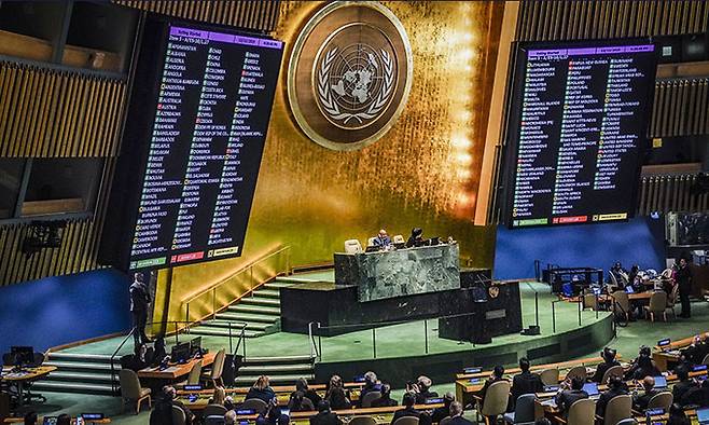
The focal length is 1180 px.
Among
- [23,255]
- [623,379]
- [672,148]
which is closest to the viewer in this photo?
[623,379]

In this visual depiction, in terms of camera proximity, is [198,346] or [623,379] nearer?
[623,379]

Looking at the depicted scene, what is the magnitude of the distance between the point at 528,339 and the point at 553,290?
6800 mm

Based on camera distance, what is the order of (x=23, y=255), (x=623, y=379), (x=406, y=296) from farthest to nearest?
1. (x=406, y=296)
2. (x=23, y=255)
3. (x=623, y=379)

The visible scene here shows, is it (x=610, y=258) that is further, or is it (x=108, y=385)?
(x=610, y=258)

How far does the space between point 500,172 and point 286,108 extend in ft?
16.3

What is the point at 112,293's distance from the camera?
24.4 metres

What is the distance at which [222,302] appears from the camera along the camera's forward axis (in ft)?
82.3

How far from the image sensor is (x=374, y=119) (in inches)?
1065

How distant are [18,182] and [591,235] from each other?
17142 mm

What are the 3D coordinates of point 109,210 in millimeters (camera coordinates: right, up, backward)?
(-4305, 28, -20641)

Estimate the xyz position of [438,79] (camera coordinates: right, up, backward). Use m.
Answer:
(1.96, 3.13, -27.62)

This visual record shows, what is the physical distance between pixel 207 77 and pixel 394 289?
21.6 ft

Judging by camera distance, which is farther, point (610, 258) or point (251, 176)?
point (610, 258)

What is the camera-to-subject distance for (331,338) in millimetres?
23250

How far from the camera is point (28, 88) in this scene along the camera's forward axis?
60.4 ft

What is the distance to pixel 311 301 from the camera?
76.4 feet

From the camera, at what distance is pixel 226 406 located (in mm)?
15523

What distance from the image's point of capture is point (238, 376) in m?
20.9

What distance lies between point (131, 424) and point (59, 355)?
4221mm

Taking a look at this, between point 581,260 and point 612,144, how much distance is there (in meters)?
7.94

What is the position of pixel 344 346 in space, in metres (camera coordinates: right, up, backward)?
(-0.19, -2.55, -22.33)

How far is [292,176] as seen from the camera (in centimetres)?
2620
